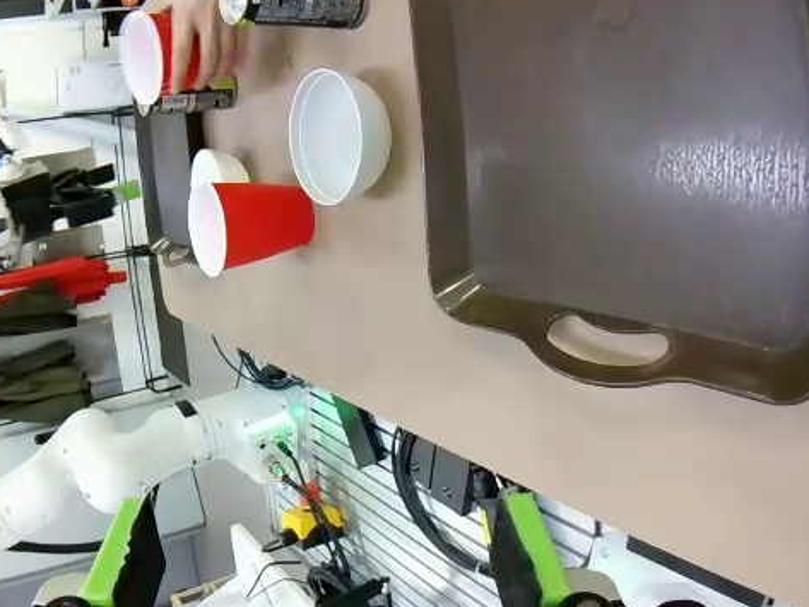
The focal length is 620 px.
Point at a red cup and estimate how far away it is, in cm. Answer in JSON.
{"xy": [243, 224], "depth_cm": 57.0}
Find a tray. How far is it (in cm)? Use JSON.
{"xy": [626, 70], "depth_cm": 28.9}
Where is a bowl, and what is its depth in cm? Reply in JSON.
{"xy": [341, 134], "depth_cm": 53.7}
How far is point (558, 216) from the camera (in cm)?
35.8
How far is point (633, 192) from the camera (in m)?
0.306
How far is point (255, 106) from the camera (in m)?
0.682
